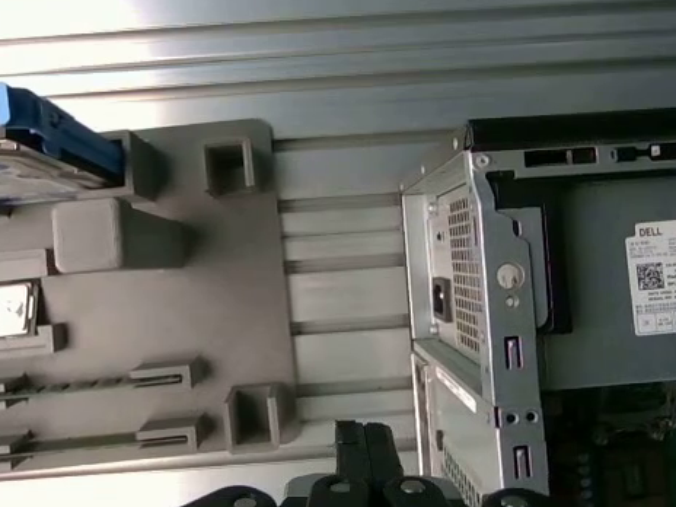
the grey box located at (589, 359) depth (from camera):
221 mm.
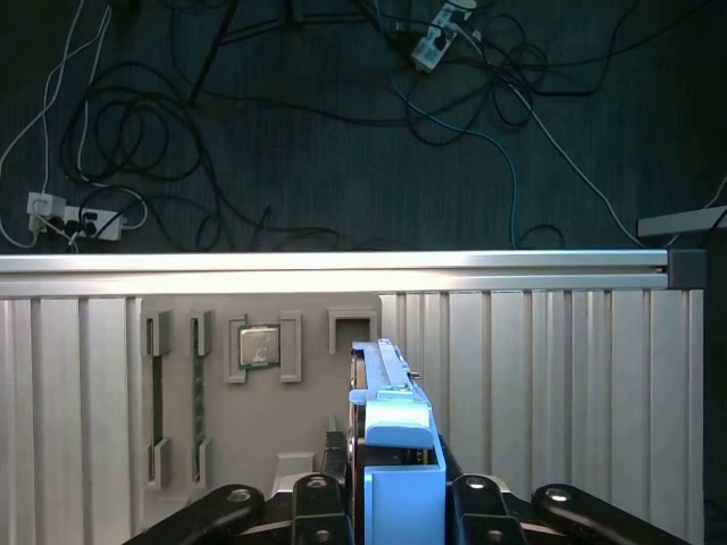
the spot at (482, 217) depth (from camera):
1269 mm.
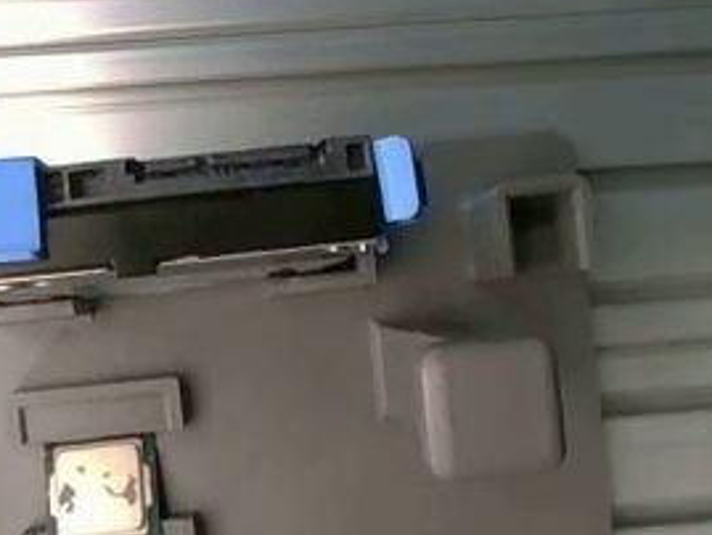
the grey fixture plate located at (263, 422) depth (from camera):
359 mm.
